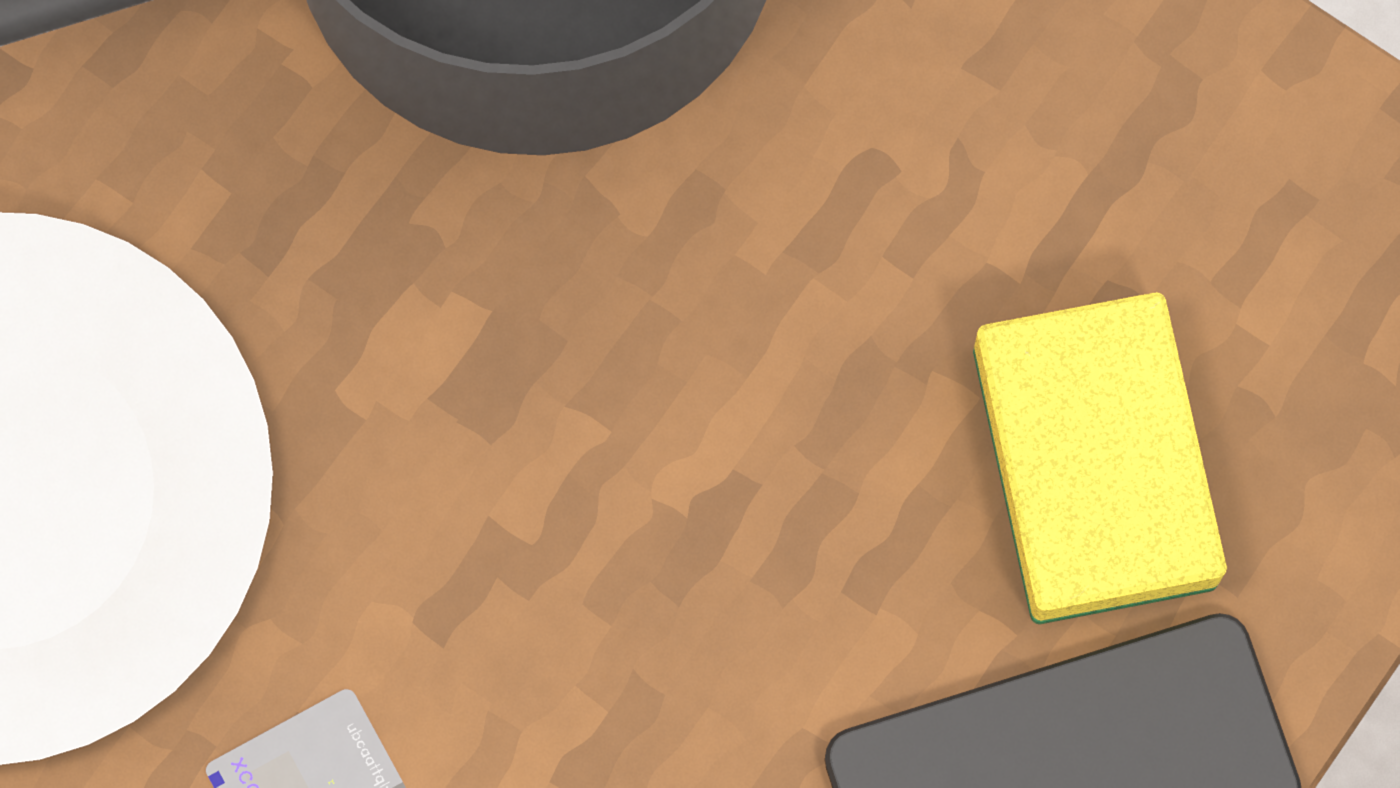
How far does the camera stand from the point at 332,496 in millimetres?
1424

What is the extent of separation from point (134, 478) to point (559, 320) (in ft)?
0.488

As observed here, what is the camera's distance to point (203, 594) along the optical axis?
140.3 centimetres

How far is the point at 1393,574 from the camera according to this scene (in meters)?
1.418

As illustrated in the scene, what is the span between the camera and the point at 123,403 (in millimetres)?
1428

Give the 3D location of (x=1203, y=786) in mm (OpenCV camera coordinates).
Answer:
(161, 126, 1393)

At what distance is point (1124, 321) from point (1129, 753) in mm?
140

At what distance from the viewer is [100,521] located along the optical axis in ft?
4.653

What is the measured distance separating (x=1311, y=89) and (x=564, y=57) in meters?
0.251

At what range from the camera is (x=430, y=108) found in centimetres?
142.3

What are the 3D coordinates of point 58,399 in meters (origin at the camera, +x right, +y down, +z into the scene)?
(-0.211, 0.002, 1.428)

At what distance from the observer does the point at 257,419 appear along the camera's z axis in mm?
1414

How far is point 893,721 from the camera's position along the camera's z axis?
4.588 feet

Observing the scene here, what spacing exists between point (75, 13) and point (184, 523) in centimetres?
17.2

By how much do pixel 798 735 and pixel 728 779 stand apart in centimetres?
2.7

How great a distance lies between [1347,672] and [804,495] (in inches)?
7.30

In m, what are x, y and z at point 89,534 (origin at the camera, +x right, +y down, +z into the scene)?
(-0.199, 0.046, 1.417)

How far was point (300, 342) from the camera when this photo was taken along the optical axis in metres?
1.437
